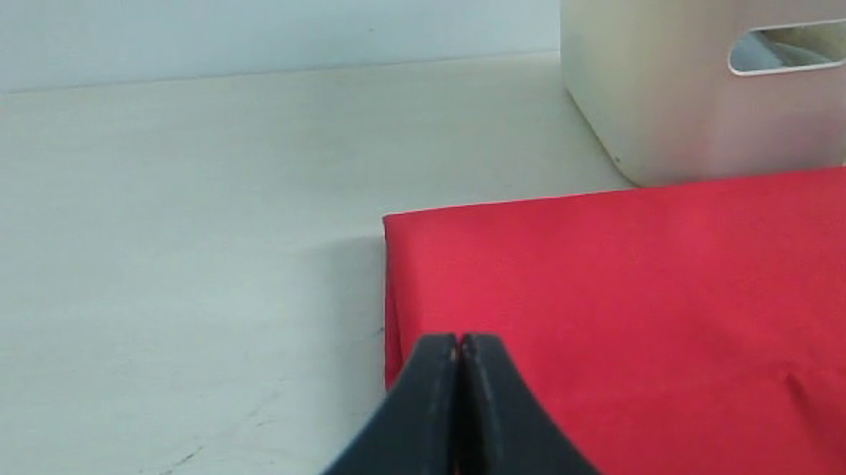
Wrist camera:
What's the horizontal offset of the cloth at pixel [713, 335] from the tool tip in this view? No need to be exact. Tell me briefly. Roughly 5 inches to the right for the cloth.
